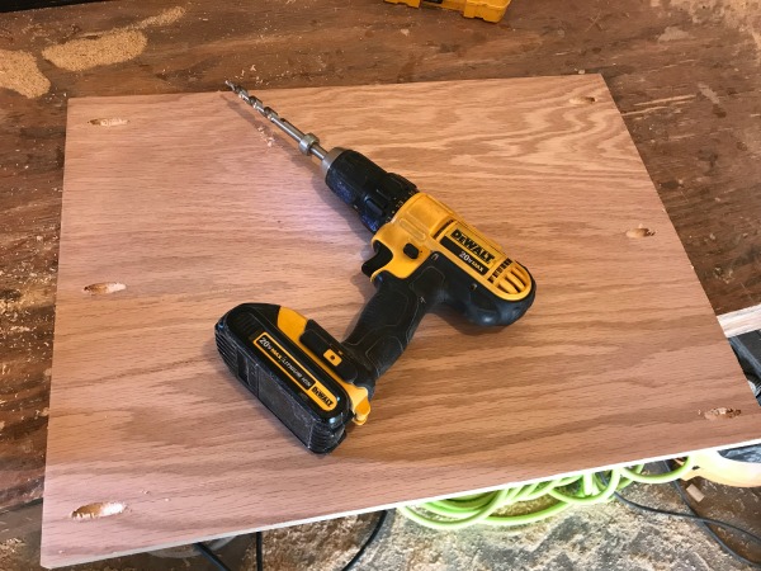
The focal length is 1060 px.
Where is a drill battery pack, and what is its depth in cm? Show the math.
Position in the image: (289, 371)
Edge pixels: (234, 308), (344, 435)
Apparent span = √((344 - 234)² + (435 - 308)²) = 168 px
Actual span ≈ 12.1 cm
Distance from the camera = focal length × actual span / apparent span = 1060 × 12.1 / 168 = 76.3 cm
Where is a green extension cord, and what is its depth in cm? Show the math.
Position in the image: (529, 492)
Edge pixels: (397, 510), (691, 467)
Apparent span = √((691 - 397)² + (510 - 467)²) = 297 px
Actual span ≈ 30.8 cm
Distance from the camera = focal length × actual span / apparent span = 1060 × 30.8 / 297 = 109.9 cm
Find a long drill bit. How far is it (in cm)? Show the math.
Position in the image: (282, 123)
Edge pixels: (226, 80), (324, 156)
Apparent span = √((324 - 226)² + (156 - 80)²) = 124 px
Actual span ≈ 10.3 cm
Distance from the camera = focal length × actual span / apparent span = 1060 × 10.3 / 124 = 88.0 cm
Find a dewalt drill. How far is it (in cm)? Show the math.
Position in the image: (388, 317)
Edge pixels: (266, 406), (452, 211)
Apparent span = √((452 - 266)² + (406 - 211)²) = 269 px
Actual span ≈ 20.7 cm
Distance from the camera = focal length × actual span / apparent span = 1060 × 20.7 / 269 = 81.6 cm
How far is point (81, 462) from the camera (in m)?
0.757
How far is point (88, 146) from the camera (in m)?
0.892
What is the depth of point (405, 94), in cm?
96.8
